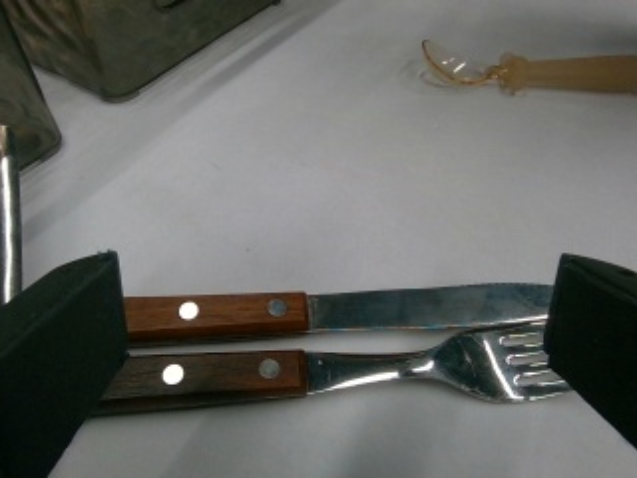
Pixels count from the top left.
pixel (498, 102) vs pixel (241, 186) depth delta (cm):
6
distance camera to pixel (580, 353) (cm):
8
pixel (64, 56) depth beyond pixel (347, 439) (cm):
7
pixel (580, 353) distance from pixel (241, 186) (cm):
13
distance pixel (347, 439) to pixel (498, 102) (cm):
19
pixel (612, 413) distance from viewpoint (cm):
8
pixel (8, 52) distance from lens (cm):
15
